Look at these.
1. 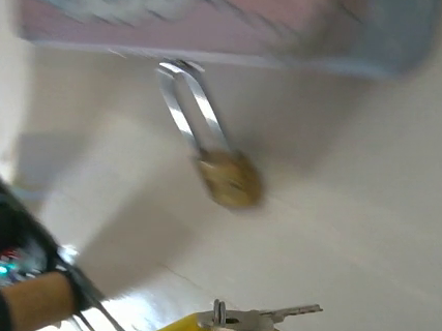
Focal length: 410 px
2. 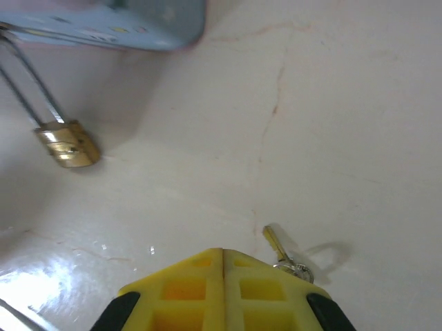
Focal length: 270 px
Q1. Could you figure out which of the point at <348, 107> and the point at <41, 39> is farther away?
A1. the point at <41, 39>

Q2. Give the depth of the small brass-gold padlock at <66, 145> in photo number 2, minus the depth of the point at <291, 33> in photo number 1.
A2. 5.3 cm

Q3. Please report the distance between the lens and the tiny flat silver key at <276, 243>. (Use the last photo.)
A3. 12.6 cm

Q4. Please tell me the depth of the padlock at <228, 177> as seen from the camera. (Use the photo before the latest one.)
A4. 18.4 cm

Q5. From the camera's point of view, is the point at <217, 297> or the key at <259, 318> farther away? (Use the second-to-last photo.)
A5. the point at <217, 297>

